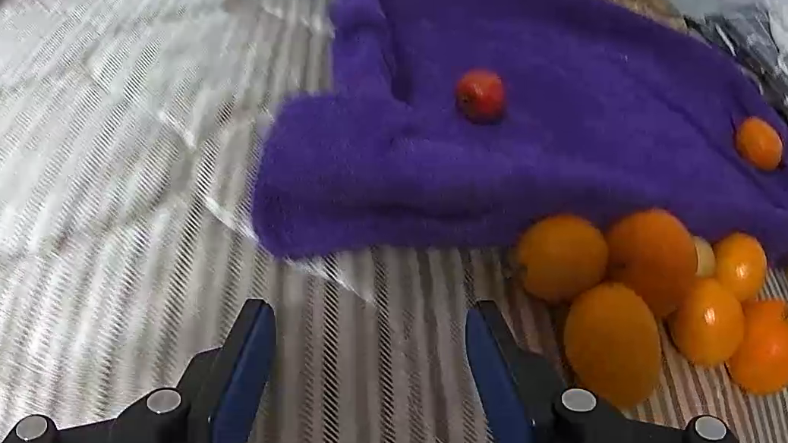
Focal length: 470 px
The small red fruit @ column 481, row 91 — how wide is it in reality?
1: 0.9 inches
2: 1.4 inches
-> 1
Which is nearer to us in this shot, the purple towel or the striped bedcover?
1: the purple towel
2: the striped bedcover
-> 2
Estimate the camera's range to the small yellow fruit @ column 561, row 256.
1: 5.5 inches
2: 2.8 inches
-> 1
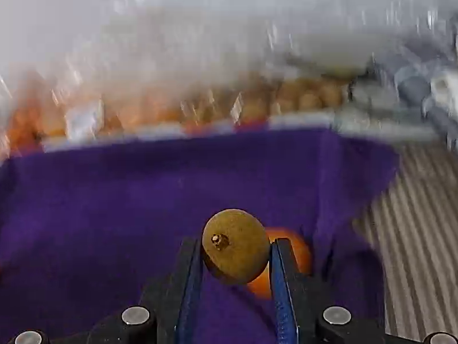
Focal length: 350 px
The round brownish-yellow fruit @ column 236, row 245 — how wide is it in reality?
1: 0.4 inches
2: 0.2 inches
3: 0.1 inches
4: 0.8 inches
-> 4
Estimate the camera's range to the round brownish-yellow fruit @ column 236, row 245.
1: 4.3 inches
2: 1.5 inches
3: 0.8 inches
4: 2.5 inches
-> 1
